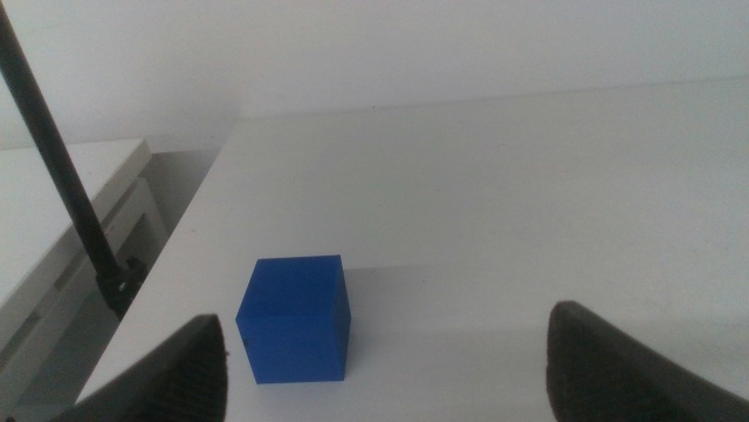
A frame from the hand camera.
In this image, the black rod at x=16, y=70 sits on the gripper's left.
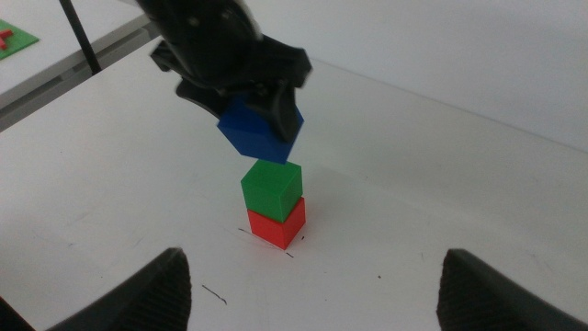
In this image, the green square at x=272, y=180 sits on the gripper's left.
